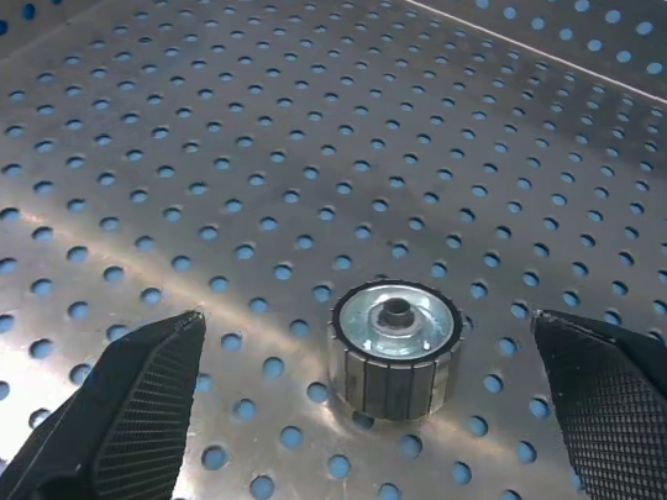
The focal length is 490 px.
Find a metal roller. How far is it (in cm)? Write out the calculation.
Position in the image: (395, 341)
Endpoints: (395, 280), (395, 420)
Apparent size = 420 - 280 = 140 px
Physical size ≈ 4.7 cm
Distance from the camera = focal length × physical size / apparent size = 490 × 4.7 / 140 = 16.4 cm
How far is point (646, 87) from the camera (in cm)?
30.9
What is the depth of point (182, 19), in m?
0.32
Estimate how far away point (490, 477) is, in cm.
17.2
